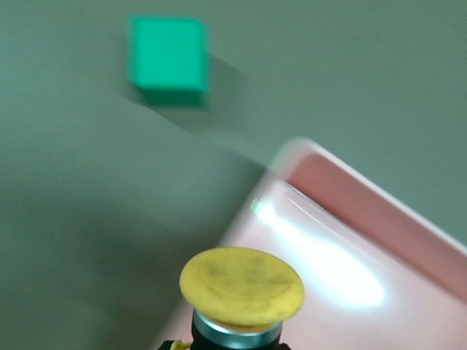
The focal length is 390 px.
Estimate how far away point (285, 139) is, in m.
0.326
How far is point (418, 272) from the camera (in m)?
0.329
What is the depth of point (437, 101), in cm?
33.7
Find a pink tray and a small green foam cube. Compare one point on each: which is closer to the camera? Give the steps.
Pink tray: at (404, 309), depth: about 33.0 cm
Small green foam cube: at (168, 62), depth: about 27.2 cm
Compare the depths: 27.2 < 33.0
Answer: small green foam cube
